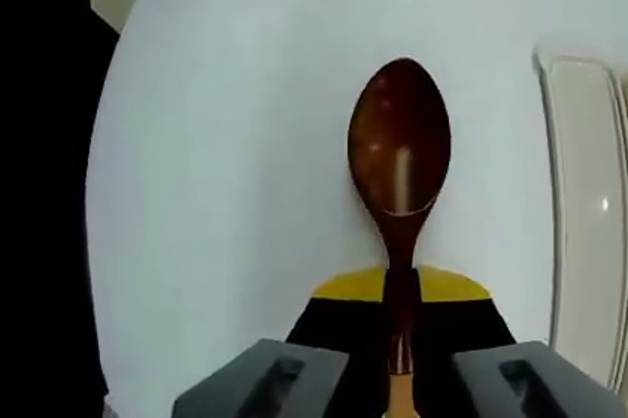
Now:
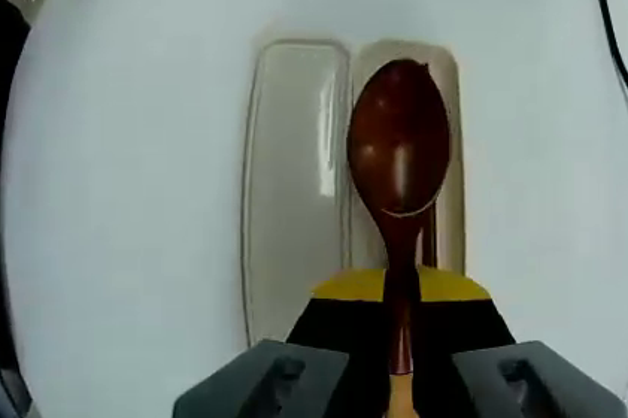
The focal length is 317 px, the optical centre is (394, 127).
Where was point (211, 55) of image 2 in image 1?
[491, 65]
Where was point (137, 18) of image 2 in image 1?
[357, 9]
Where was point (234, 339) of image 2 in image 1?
hidden
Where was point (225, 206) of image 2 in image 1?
[543, 226]
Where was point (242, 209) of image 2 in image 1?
[559, 225]
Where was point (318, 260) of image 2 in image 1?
[615, 256]
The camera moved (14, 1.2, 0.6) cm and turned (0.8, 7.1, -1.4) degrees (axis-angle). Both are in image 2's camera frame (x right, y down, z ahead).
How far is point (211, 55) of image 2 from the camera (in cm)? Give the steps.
Same point in image 1: (491, 65)
Lens distortion: too large to triangulate
Estimated depth ~ 16.0 cm
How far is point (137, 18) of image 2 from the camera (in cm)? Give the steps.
Same point in image 1: (357, 9)
Lens distortion: too large to triangulate
Estimated depth ~ 15.7 cm
